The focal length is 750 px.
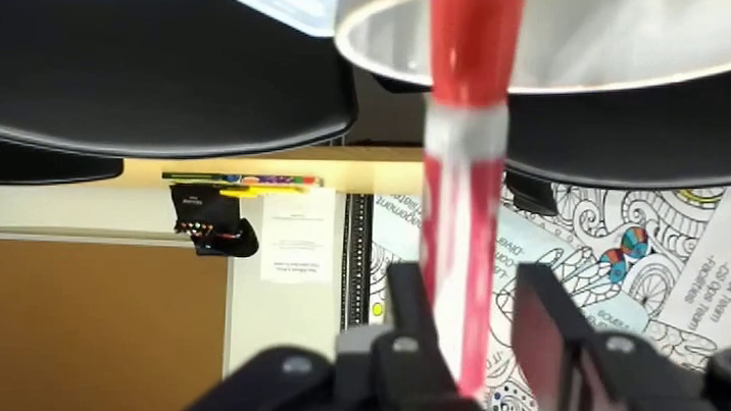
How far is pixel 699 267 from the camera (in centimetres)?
229.5

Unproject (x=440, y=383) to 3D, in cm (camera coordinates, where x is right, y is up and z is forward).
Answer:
(1.1, -2.7, 11.5)

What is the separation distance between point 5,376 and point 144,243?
0.65 metres

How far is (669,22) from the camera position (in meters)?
0.17

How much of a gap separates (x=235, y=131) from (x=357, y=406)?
2.272 feet

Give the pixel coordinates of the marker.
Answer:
(465,187)

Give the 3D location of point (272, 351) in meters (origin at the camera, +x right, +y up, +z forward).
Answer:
(-0.015, -0.024, 0.120)

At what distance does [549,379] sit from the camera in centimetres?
14.1

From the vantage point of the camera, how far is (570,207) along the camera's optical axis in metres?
2.33

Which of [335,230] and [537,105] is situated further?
[335,230]

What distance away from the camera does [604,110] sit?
91.8 centimetres

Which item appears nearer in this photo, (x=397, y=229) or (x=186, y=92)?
(x=186, y=92)

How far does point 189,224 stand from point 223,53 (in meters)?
1.38

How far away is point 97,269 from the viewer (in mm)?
2408

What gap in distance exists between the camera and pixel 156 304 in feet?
7.80

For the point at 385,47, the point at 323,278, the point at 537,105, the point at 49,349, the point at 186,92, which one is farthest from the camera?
the point at 49,349

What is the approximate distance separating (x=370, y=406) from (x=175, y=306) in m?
2.35

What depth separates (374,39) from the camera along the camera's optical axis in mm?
160
